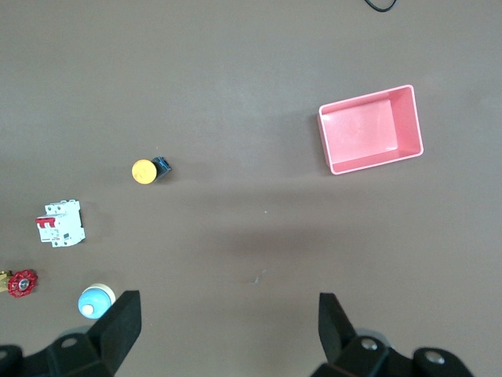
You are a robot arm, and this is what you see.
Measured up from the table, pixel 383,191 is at 0.0 inches.
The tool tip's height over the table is 15.6 inches.
